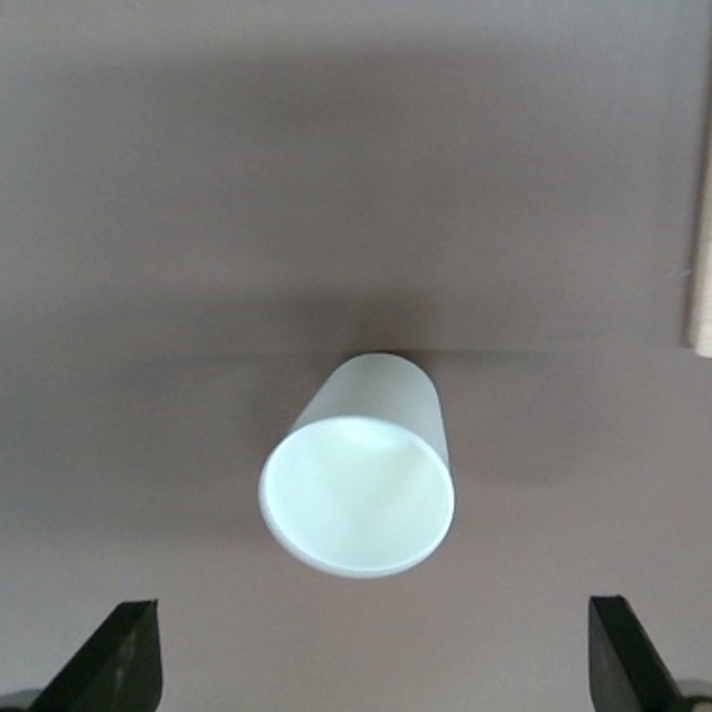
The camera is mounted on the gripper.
Q1. Do you know how far the fingertips are from the cup at x=349, y=524? A rough figure will do.
A1. 16 centimetres.

